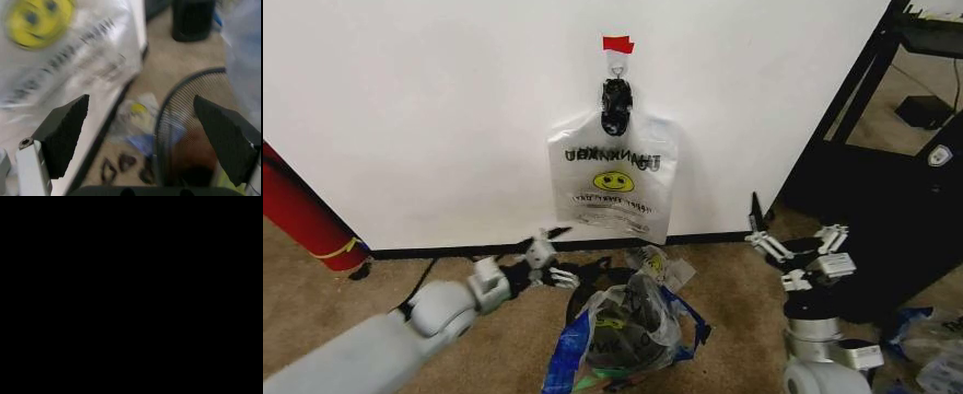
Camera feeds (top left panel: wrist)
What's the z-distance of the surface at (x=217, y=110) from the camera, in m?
~0.095 m

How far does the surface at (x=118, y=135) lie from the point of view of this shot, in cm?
~49.0 cm

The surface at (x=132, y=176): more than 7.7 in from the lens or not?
yes

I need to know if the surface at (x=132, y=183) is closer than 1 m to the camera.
yes

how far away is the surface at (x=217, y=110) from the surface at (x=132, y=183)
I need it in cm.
~36.4 cm

